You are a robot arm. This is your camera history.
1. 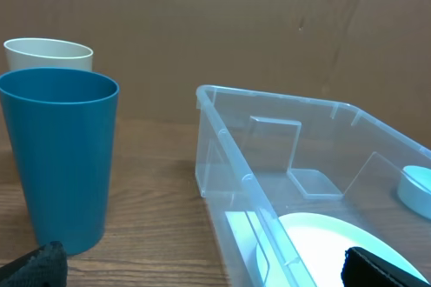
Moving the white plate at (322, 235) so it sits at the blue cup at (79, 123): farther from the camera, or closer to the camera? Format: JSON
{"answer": "closer"}
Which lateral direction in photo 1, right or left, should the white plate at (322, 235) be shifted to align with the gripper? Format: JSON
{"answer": "left"}
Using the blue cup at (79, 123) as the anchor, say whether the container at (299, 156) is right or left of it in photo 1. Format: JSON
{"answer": "right"}
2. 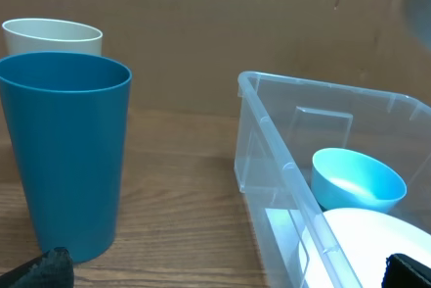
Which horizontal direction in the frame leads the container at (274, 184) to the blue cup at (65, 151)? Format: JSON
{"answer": "left"}
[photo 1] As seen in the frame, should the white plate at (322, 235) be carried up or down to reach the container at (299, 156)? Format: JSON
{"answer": "up"}
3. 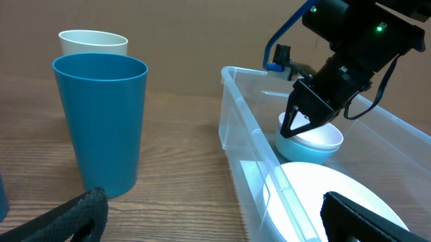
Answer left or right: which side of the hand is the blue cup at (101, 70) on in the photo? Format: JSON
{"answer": "left"}
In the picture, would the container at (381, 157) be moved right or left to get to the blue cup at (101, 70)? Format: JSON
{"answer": "left"}
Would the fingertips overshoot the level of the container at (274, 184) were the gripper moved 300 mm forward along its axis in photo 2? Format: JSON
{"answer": true}
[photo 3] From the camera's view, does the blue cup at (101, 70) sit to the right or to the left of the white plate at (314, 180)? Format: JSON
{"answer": "left"}
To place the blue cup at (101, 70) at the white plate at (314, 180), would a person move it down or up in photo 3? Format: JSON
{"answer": "down"}
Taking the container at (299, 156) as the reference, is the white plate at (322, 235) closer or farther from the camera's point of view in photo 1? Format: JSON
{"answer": "closer"}
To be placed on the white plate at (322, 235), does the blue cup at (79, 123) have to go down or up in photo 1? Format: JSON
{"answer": "down"}
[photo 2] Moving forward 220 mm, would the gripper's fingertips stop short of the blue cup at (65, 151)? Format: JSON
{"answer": false}
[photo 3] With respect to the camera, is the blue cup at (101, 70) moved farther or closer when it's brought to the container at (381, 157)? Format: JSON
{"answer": "farther"}
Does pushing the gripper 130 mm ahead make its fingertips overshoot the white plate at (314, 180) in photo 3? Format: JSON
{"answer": false}
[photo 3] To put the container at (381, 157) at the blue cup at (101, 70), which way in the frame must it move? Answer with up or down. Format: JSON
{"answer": "up"}
